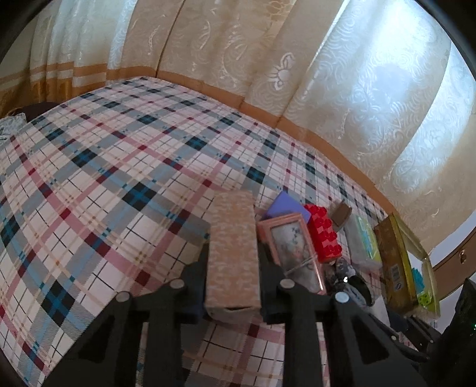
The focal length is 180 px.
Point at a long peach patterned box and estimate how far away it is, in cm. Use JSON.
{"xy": [232, 299], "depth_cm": 7.7}
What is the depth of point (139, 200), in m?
0.135
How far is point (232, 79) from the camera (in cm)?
30.8
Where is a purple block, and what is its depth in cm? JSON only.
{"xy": [283, 204], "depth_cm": 16.5}
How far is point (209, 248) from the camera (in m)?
0.106
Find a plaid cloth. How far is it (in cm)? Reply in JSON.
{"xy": [109, 183], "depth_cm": 13.2}
